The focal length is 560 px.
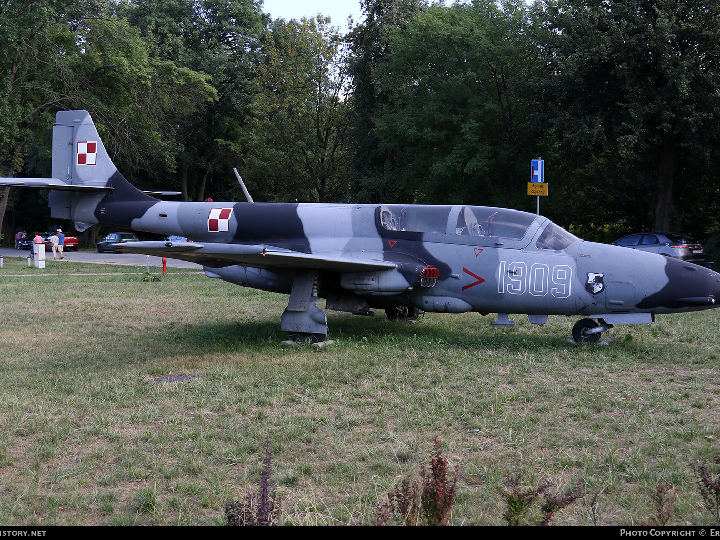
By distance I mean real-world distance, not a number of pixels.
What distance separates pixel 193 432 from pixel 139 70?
29007 mm

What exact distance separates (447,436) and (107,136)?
30.7m

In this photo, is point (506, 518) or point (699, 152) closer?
point (506, 518)

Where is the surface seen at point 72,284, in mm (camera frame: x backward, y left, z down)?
(-17150, 8740, 440)

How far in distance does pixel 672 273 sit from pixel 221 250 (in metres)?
6.24

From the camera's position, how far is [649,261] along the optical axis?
7865mm

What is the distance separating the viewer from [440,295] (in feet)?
28.6

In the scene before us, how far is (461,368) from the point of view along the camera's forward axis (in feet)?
23.8

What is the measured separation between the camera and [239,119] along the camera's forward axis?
4242cm

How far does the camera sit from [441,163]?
2567 centimetres

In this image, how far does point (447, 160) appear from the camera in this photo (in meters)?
25.4

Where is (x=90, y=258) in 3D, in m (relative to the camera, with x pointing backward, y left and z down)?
(-31.83, 15.19, -0.64)

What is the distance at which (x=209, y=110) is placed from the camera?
4296 cm

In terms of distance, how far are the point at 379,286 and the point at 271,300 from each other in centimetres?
568

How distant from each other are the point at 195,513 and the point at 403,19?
30520 mm

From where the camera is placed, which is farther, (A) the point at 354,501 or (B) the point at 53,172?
(B) the point at 53,172

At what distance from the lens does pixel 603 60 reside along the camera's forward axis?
20.8m

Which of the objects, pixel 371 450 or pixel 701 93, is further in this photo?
pixel 701 93

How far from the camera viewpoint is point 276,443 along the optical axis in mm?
4785

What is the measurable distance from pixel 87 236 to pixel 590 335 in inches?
1823

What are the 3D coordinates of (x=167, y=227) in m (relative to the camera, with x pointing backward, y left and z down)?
(-10.52, 3.61, -0.79)

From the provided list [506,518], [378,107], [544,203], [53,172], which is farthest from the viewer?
[378,107]

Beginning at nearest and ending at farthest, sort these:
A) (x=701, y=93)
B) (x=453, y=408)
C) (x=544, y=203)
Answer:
1. (x=453, y=408)
2. (x=701, y=93)
3. (x=544, y=203)
